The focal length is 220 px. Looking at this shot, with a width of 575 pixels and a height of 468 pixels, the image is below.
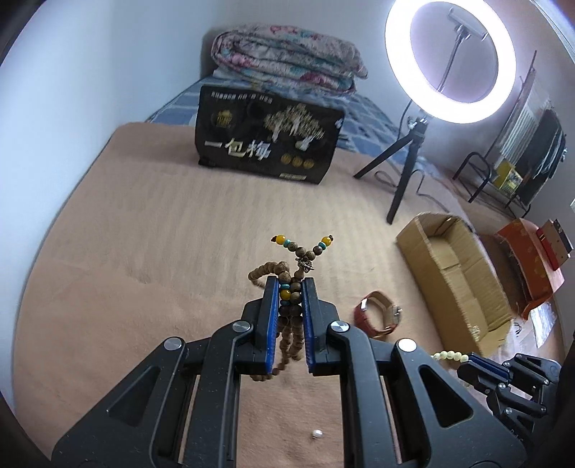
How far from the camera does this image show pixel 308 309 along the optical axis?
0.094 m

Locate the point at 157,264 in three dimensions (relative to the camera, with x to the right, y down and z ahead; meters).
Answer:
(-0.157, 0.044, 0.231)

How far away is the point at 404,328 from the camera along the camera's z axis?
0.250m

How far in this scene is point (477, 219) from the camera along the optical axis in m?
1.297

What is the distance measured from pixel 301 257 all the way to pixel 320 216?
0.760 ft

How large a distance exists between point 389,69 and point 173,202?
1670 millimetres

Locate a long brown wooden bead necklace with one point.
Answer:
(285, 278)

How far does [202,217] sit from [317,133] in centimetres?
22.3

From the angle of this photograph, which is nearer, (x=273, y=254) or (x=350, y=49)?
(x=273, y=254)

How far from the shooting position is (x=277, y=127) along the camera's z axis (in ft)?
1.083

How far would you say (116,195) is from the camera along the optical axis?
274 mm

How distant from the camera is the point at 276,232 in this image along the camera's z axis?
31.0 cm

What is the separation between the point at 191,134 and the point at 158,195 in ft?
0.645

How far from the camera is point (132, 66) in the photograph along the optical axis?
12.47 inches

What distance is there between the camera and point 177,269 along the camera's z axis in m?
0.235

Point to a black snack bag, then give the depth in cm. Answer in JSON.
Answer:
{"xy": [266, 144], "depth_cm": 35.0}

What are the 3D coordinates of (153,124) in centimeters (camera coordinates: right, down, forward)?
(-31.4, -24.0, 40.6)

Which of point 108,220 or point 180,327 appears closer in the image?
point 180,327

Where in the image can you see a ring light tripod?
(407, 170)

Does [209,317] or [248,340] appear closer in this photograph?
[248,340]

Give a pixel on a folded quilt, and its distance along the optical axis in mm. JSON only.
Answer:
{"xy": [287, 58], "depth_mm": 799}

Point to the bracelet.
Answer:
(450, 356)
